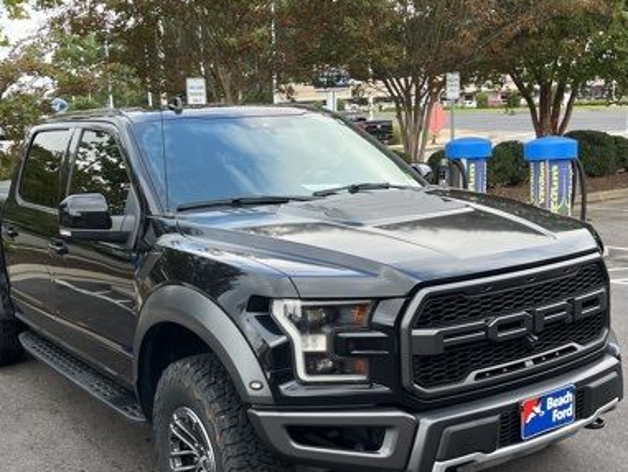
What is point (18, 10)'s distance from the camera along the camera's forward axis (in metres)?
22.3

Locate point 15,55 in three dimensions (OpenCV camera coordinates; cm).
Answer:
(-406, -245, 1094)

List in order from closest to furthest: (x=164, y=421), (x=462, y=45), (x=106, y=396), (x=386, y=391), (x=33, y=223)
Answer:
(x=386, y=391) → (x=164, y=421) → (x=106, y=396) → (x=33, y=223) → (x=462, y=45)

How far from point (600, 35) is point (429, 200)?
11174mm

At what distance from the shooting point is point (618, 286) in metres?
8.24

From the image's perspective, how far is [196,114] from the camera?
14.1 feet

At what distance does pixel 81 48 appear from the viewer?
37.1 ft

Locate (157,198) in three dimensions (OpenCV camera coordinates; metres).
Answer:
(-0.73, -0.17, 3.76)

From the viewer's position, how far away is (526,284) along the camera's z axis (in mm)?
3087

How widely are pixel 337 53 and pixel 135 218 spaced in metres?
9.67

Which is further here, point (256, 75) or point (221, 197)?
point (256, 75)

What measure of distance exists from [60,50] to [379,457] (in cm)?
978

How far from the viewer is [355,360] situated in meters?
2.84

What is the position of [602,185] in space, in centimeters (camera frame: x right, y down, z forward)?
(571, -98, 1664)

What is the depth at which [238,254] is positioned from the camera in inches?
123

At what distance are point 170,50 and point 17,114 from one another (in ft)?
9.40

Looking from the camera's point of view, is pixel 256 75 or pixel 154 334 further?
pixel 256 75

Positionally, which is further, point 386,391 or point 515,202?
point 515,202

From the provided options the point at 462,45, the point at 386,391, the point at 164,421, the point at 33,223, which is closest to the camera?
the point at 386,391

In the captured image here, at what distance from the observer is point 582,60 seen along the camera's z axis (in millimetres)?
14942

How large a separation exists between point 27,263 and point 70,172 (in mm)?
826

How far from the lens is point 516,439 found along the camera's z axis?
298 centimetres

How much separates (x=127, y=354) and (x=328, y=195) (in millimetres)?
1237
